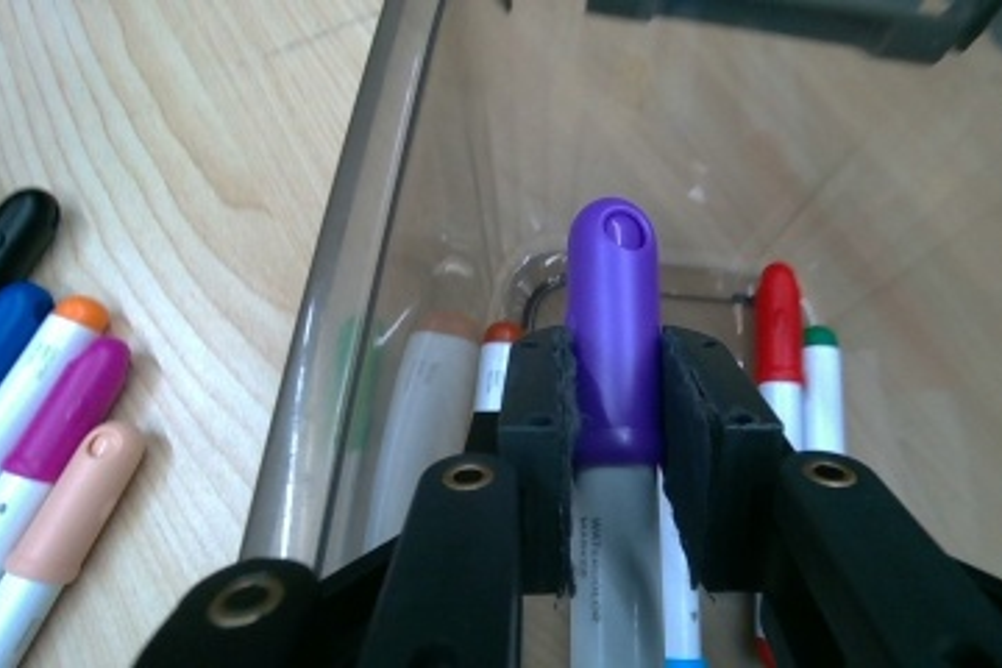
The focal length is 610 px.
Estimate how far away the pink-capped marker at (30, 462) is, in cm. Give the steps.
Real span ~ 1.4 cm
Edge pixels: (13, 451), (55, 478)
Apparent span = sqrt((55 - 13)**2 + (478 - 451)**2) = 50 px
Depth = focal length * real span / apparent span = 610 * 1.4 / 50 = 17.1 cm
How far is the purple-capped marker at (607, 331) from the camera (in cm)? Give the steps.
Real span ~ 1.6 cm
Edge pixels: (572, 333), (658, 329)
Apparent span = sqrt((658 - 572)**2 + (333 - 329)**2) = 86 px
Depth = focal length * real span / apparent span = 610 * 1.6 / 86 = 11.3 cm
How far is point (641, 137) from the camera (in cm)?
18.8
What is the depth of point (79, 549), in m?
0.18
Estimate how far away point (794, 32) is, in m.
0.15
